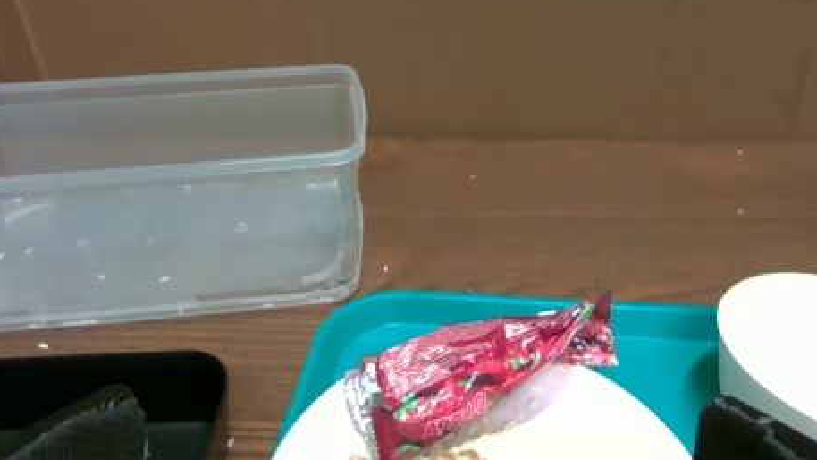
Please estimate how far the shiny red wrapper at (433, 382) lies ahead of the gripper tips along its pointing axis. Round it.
approx. 5 inches
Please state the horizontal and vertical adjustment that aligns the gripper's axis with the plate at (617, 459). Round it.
4 inches to the right, then 6 inches down
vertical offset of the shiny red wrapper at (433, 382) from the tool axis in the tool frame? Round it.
4 inches down
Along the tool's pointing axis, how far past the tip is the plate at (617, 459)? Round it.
approx. 5 inches
